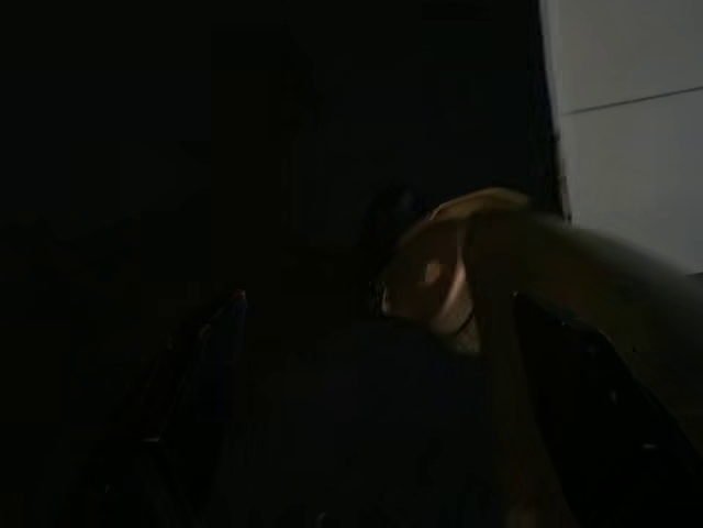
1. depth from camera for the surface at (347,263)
58.0 centimetres
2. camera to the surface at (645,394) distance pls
7.2 centimetres
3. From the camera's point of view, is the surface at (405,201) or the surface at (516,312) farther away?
the surface at (405,201)
